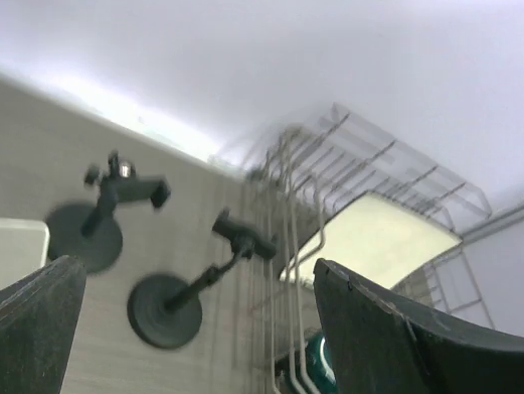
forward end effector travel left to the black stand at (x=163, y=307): 17 cm.
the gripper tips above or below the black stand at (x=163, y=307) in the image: Above.
